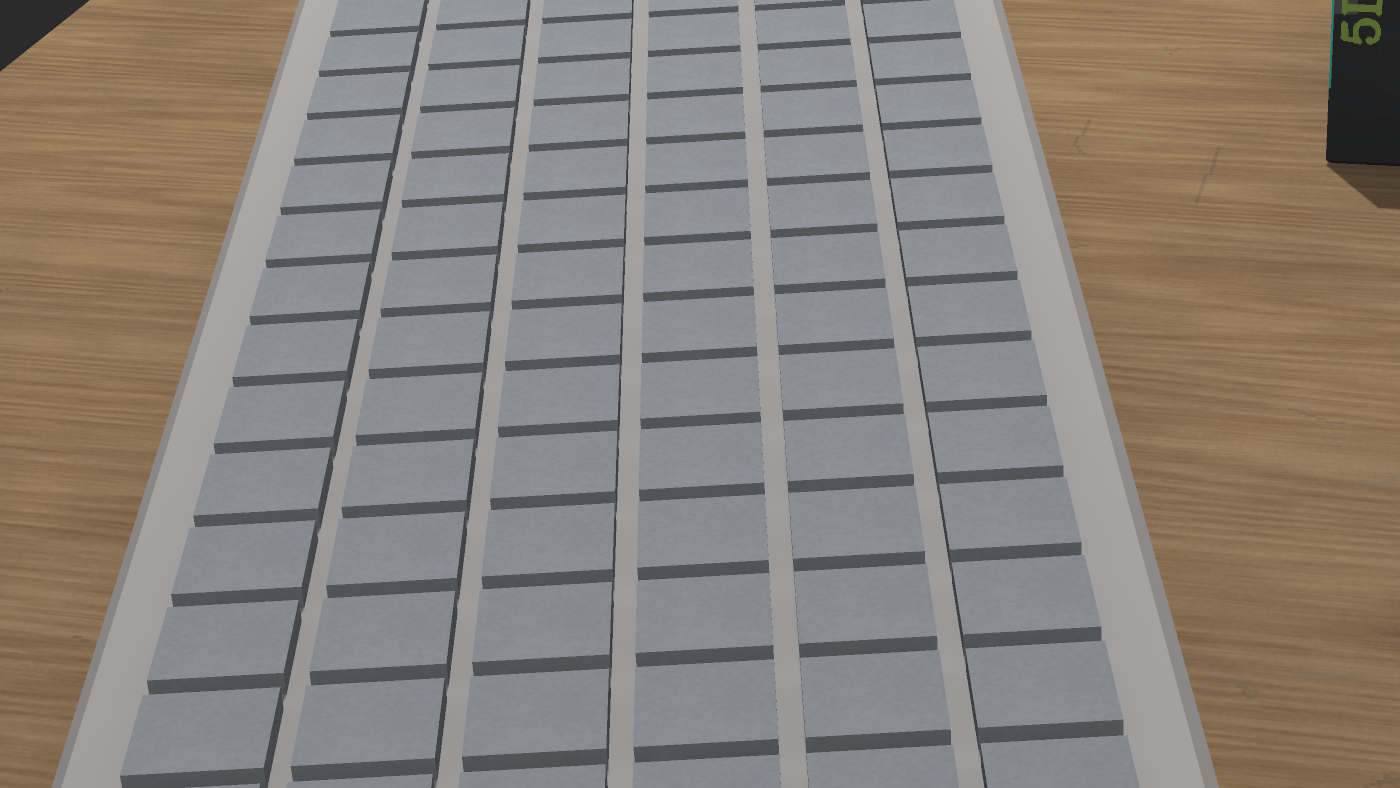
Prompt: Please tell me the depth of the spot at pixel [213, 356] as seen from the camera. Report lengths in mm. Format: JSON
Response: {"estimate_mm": 426}

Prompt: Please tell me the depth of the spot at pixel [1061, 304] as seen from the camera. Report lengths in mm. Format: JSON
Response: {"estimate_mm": 424}

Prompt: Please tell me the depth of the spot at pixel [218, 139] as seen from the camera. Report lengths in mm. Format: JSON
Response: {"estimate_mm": 534}

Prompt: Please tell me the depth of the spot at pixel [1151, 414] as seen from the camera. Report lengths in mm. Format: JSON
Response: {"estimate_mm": 423}

